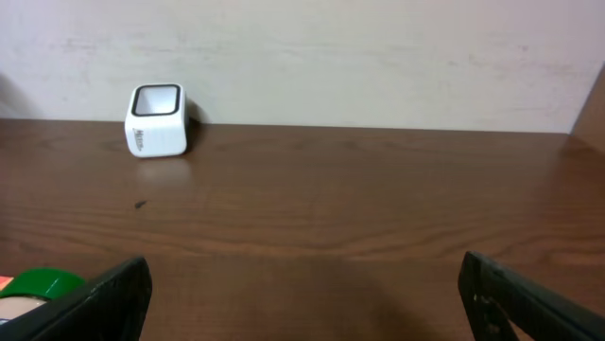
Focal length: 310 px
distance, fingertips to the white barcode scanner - 17.5 inches.
